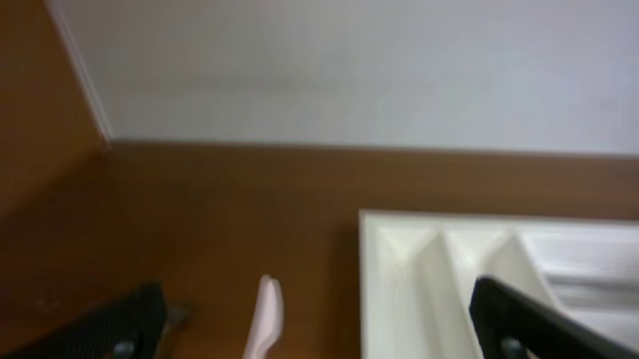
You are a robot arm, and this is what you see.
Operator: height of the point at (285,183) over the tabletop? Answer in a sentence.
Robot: Its height is 0.0 cm.
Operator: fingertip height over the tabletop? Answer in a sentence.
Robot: I'd estimate 22.2 cm.
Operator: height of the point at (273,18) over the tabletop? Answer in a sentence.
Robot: It's 23.1 cm up.
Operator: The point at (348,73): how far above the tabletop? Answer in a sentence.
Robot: Its height is 14.2 cm.
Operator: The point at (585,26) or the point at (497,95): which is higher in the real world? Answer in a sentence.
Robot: It's the point at (585,26).
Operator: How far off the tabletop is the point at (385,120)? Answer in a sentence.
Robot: It's 5.5 cm up.
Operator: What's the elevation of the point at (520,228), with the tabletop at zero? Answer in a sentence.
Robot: It's 4.9 cm up.
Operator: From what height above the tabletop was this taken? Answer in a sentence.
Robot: It's 30.3 cm up.
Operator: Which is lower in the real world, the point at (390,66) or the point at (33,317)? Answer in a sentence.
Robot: The point at (33,317) is lower.
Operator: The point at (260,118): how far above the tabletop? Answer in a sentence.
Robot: Its height is 5.4 cm.
